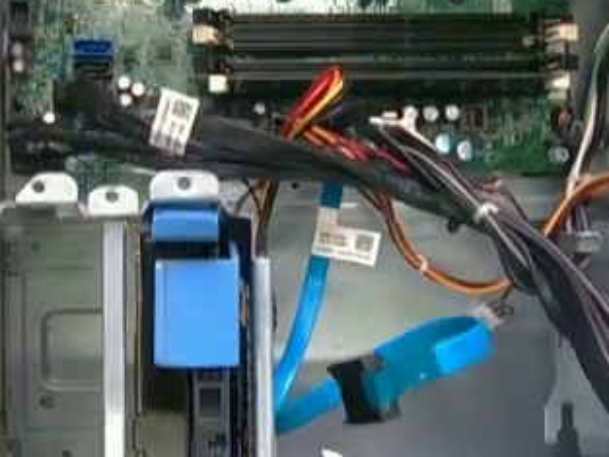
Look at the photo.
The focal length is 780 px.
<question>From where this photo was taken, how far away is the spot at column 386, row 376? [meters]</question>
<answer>It's roughly 0.235 meters from the lens.</answer>
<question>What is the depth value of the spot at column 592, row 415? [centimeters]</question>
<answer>Maybe 30.7 centimeters.</answer>
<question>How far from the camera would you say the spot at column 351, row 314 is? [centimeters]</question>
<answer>Looks like 35.4 centimeters.</answer>
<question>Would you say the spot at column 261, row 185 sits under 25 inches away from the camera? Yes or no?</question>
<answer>Yes</answer>
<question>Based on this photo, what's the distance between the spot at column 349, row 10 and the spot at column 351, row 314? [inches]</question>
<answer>Around 5.3 inches.</answer>
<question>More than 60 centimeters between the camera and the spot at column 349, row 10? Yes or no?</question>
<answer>No</answer>
